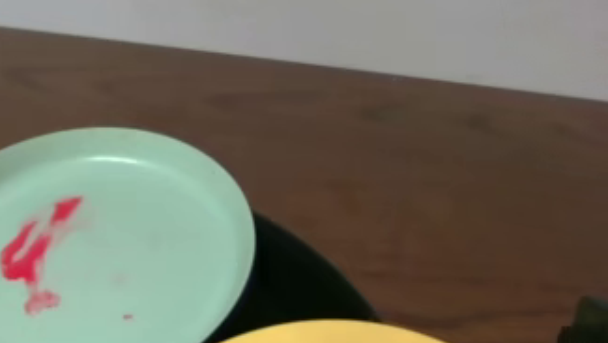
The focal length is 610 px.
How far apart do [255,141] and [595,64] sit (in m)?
0.36

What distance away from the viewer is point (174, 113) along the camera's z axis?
50.9 cm

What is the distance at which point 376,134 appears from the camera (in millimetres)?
523

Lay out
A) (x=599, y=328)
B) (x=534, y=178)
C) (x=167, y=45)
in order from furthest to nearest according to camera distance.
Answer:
(x=167, y=45)
(x=534, y=178)
(x=599, y=328)

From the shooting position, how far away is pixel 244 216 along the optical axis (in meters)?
0.35

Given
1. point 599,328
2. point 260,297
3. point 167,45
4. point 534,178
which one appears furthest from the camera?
point 167,45

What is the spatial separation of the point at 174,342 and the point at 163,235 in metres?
0.07

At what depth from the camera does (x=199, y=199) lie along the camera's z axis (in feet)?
1.19

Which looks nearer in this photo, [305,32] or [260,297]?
[260,297]

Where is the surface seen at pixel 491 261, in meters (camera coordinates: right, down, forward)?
(0.118, 0.057, 0.402)

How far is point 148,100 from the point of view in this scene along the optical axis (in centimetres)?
52.2

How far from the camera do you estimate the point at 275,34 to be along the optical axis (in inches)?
24.09

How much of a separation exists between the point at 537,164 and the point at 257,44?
28.8 centimetres

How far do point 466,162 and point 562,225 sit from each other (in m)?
0.09

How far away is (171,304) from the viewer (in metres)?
0.31

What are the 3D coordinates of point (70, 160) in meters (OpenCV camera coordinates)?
(-0.147, -0.007, 0.369)

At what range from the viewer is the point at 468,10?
599mm

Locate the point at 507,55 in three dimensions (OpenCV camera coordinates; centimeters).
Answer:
(20.3, -11.7, 62.2)

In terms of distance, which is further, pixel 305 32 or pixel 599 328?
pixel 305 32

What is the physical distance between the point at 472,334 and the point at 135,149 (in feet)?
0.74

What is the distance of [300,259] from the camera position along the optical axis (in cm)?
35.0

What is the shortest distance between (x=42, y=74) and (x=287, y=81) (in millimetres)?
232

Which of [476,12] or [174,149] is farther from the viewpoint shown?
[476,12]
